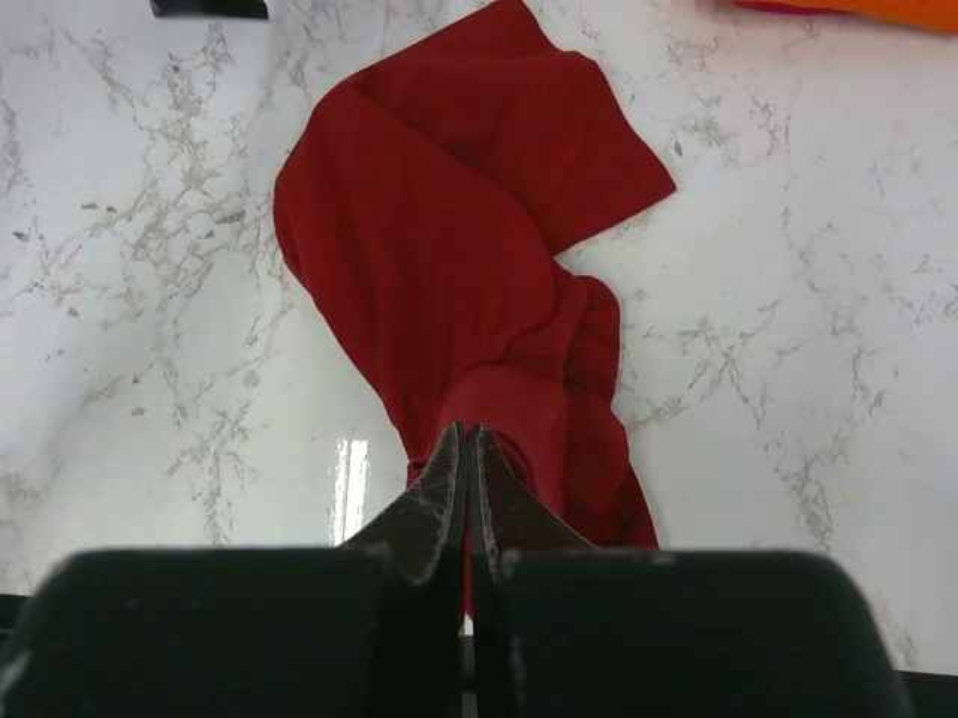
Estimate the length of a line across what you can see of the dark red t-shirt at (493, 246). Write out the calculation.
True span ≈ 39.6 cm
Opposite edges: (387, 58), (655, 534)
Span in the image = √((655 - 387)² + (534 - 58)²) = 546 px
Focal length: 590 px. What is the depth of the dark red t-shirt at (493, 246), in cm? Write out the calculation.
Depth = focal length · true span / span in the image = 590 · 39.6 / 546 = 42.8 cm
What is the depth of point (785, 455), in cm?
39.3
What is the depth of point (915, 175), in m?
0.420
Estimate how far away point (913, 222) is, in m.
0.414
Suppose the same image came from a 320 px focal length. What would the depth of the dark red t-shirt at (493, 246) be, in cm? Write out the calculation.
Depth = focal length · true span / span in the image = 320 · 39.6 / 546 = 23.2 cm
